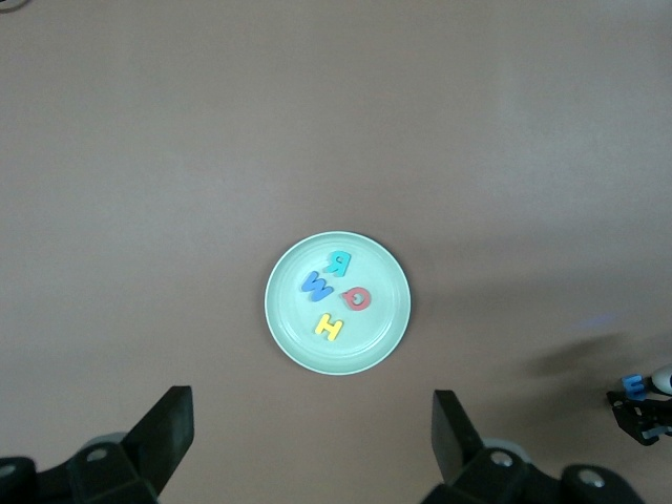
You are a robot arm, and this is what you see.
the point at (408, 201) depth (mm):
574
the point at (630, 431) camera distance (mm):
541
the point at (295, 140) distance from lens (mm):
568
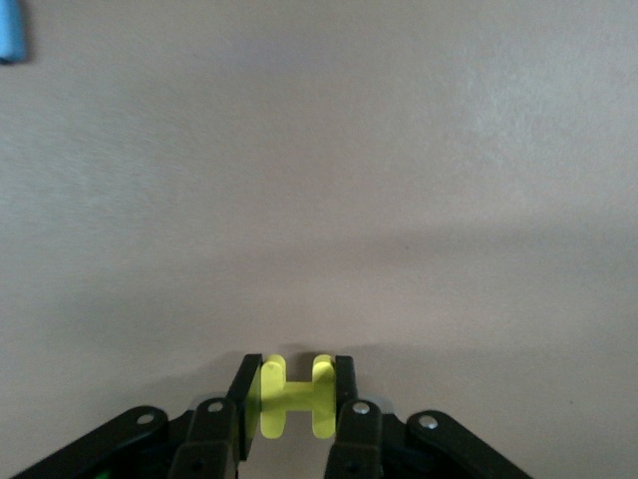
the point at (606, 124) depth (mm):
165
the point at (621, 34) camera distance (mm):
162
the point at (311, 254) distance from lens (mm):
167
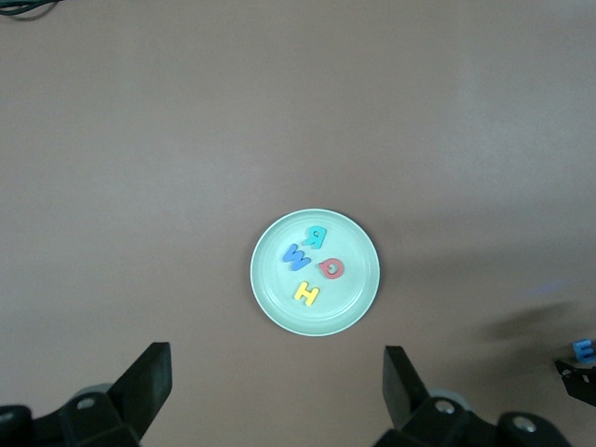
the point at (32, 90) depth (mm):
582
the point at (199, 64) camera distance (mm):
569
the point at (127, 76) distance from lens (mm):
575
